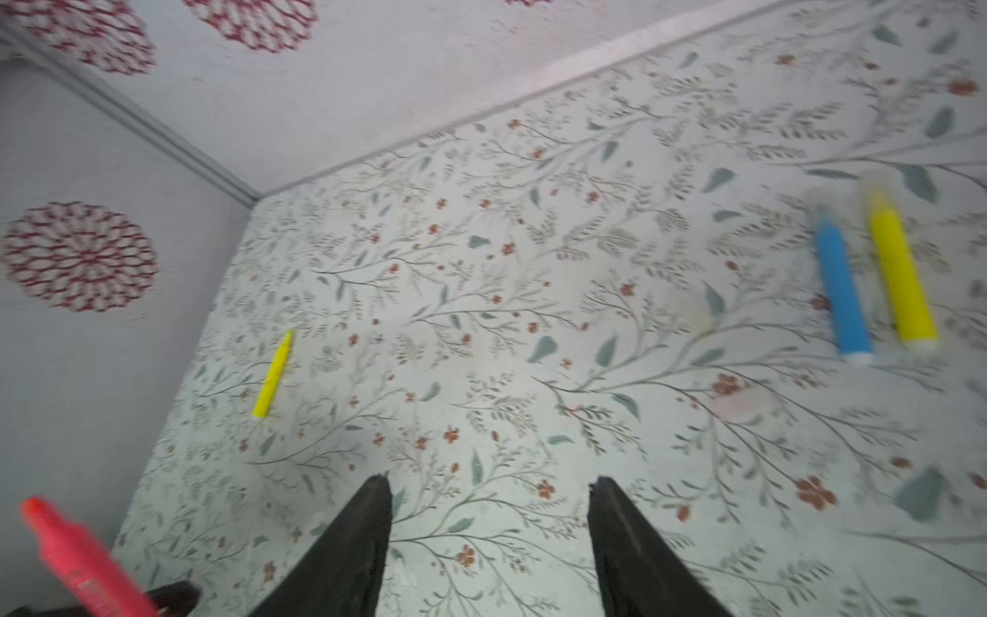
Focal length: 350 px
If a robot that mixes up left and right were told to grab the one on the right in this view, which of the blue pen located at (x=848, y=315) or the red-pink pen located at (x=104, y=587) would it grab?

the red-pink pen

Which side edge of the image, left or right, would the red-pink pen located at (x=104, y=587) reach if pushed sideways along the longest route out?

right

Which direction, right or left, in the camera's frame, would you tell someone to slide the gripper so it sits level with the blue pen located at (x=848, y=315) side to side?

right

